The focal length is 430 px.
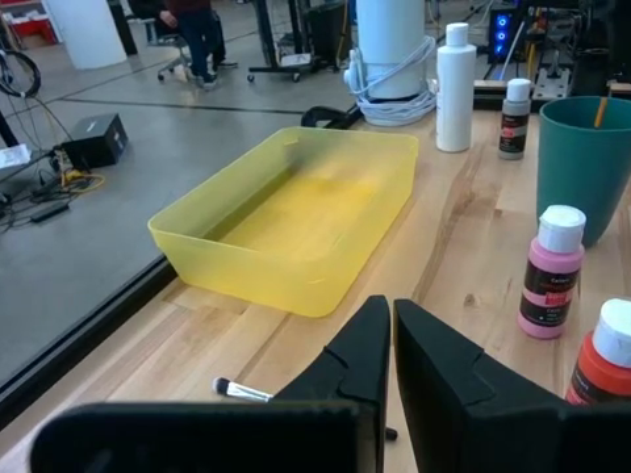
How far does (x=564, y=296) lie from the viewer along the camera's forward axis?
0.276 m

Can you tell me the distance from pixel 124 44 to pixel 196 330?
495.5 centimetres

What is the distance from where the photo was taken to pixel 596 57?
58.0 centimetres

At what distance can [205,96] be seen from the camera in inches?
140.98

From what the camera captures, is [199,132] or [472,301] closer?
[472,301]

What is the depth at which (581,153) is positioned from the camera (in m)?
0.325

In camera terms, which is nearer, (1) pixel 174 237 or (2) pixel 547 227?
(2) pixel 547 227

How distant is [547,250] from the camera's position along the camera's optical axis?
26.4cm

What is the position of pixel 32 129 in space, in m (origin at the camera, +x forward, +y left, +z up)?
(3.388, 2.133, 0.810)

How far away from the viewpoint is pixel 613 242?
0.387m

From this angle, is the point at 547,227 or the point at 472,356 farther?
the point at 547,227

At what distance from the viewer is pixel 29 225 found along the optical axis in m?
2.342

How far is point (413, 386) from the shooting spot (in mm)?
82

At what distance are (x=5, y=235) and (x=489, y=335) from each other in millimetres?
2615

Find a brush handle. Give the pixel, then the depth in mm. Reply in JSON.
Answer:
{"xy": [601, 108], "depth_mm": 353}

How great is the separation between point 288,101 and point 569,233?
3136 millimetres

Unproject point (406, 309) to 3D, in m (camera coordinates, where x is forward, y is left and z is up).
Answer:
(0.097, -0.021, -0.017)

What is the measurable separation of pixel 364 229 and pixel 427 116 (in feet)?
1.367
